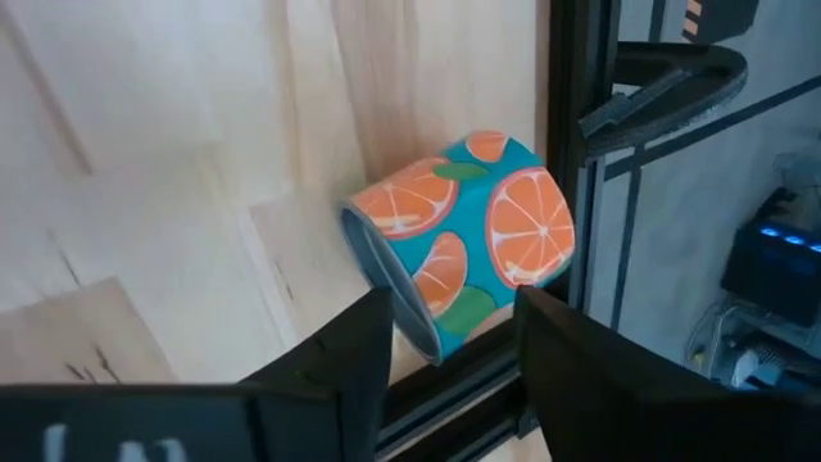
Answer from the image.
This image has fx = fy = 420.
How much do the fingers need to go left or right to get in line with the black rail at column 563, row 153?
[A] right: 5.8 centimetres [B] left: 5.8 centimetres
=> [A]
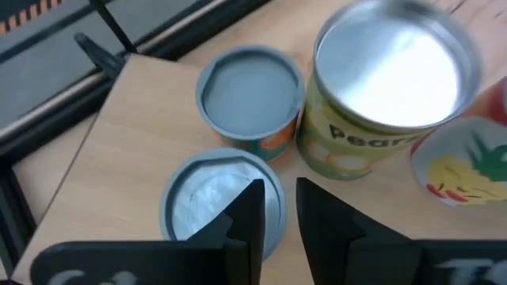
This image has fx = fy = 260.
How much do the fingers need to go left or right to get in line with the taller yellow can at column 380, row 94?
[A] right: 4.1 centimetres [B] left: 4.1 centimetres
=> [A]
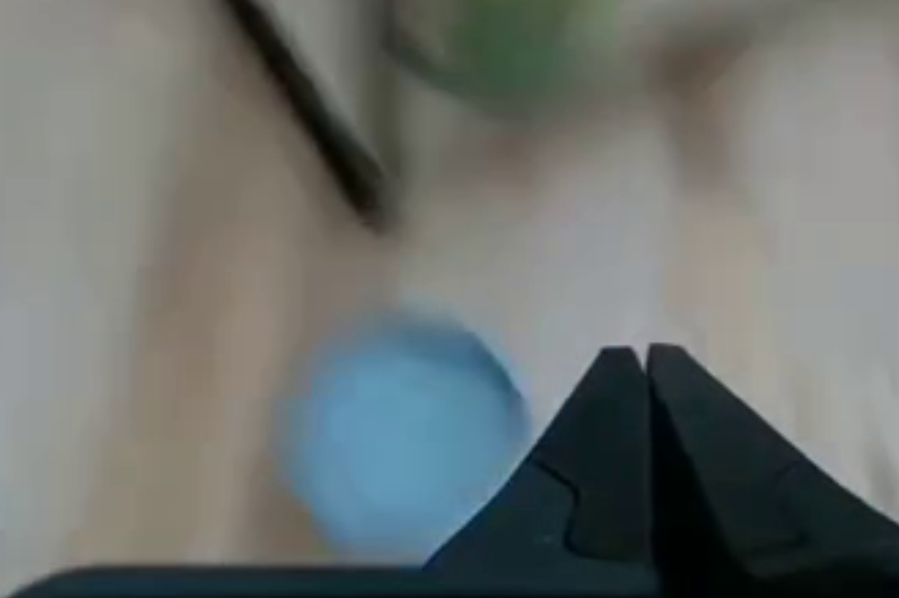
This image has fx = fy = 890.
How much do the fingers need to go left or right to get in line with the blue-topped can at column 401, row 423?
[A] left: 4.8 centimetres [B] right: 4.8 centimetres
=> [A]
